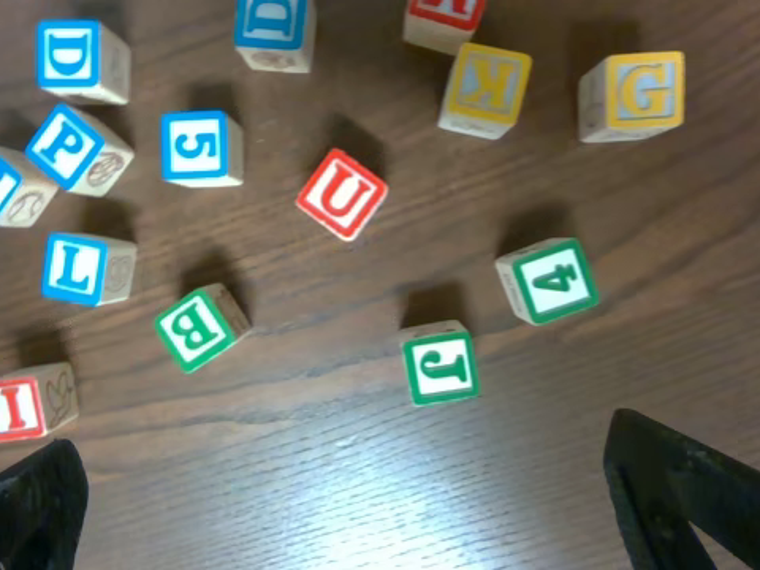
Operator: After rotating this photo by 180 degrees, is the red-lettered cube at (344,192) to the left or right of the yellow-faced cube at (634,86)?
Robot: right
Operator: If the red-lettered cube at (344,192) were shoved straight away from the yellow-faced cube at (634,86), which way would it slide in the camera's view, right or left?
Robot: left
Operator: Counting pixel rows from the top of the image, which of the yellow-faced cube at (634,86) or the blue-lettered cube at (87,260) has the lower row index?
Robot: the yellow-faced cube
